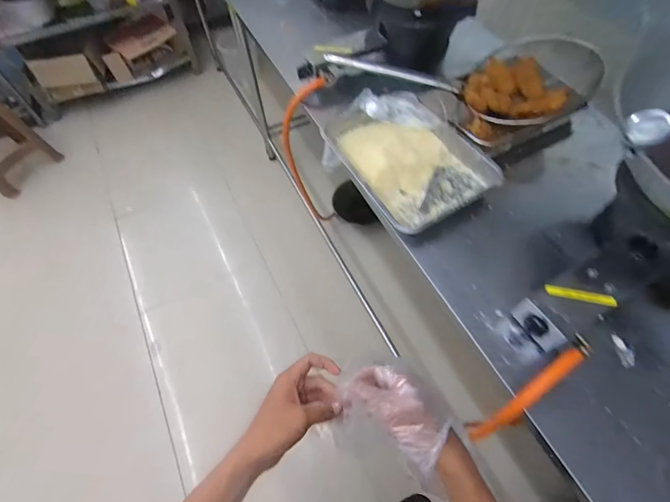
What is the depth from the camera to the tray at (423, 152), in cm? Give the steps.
Edge pixels: (362, 91), (468, 204)
True span across the view ≈ 38.1 cm
Span in pixels = √((468 − 362)² + (204 − 91)²) = 155 px
Focal length ≈ 350 px
Distance from the camera = focal length × true span / span in pixels = 350 × 38.1 / 155 = 86.0 cm
